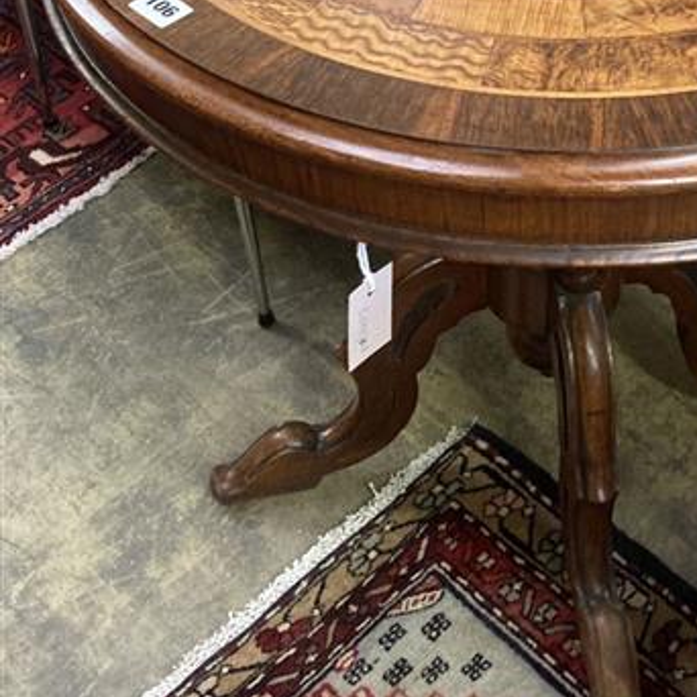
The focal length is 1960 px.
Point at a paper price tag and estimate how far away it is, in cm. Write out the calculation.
Location: (369, 312)
Endpoints: (355, 367), (363, 245)
Span in the image = sqrt((363 - 355)**2 + (367 - 245)**2) = 122 px
Real span ~ 10.2 cm
Distance = focal length * real span / span in the image = 1960 * 10.2 / 122 = 163.9 cm
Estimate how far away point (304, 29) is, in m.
1.416
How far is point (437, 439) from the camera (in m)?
2.080
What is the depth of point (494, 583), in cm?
193.3
